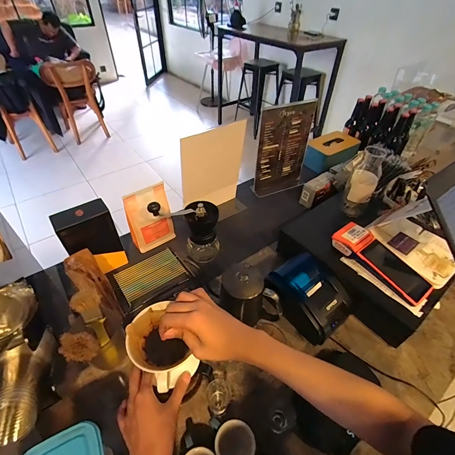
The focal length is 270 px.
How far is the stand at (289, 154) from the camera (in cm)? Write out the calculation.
Edges: (291, 102), (280, 191)
True size ≈ 31.5 cm
Apparent size = √((291 − 280)² + (191 − 102)²) = 90 px
Distance from the camera = focal length × true size / apparent size = 270 × 31.5 / 90 = 94.5 cm
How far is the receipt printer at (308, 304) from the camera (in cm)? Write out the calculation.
Edges: (279, 266), (337, 328)
True size ≈ 20.1 cm
Apparent size = √((337 − 279)² + (328 − 266)²) = 85 px
Distance from the camera = focal length × true size / apparent size = 270 × 20.1 / 85 = 63.8 cm
